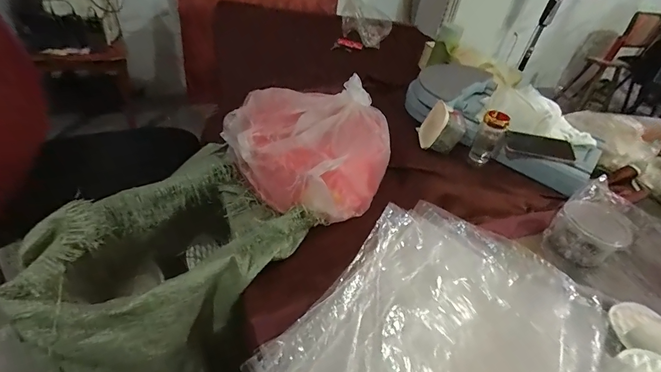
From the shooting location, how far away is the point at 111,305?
487 millimetres

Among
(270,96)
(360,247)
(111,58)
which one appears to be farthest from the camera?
(111,58)

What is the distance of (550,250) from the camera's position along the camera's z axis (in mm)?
677

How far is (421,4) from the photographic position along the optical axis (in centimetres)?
199.2

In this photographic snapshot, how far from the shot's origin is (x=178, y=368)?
54.5cm

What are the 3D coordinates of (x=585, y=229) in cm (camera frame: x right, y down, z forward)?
(45.4, 7.7, 63.0)

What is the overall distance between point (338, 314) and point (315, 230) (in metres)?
0.177

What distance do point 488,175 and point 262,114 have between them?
1.692 feet

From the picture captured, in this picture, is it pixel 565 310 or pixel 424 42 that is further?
pixel 424 42

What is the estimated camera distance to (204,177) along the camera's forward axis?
676 millimetres

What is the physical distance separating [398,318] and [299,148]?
0.944 feet

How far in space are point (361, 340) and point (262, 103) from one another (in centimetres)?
41.8

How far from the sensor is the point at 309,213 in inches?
22.98

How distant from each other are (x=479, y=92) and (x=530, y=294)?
679 mm

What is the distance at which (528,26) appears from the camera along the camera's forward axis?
2.212 metres

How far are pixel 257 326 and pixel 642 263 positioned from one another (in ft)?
2.278

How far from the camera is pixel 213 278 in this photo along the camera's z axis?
0.517 m

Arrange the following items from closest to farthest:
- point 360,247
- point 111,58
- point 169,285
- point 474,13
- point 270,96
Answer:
point 169,285
point 360,247
point 270,96
point 111,58
point 474,13

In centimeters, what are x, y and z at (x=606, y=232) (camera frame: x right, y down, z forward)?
(49.5, 8.2, 63.5)

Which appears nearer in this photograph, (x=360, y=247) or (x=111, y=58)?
(x=360, y=247)

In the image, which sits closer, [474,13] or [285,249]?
[285,249]

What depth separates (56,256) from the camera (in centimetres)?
52.7

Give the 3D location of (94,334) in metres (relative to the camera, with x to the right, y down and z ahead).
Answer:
(-0.319, 0.200, 0.478)
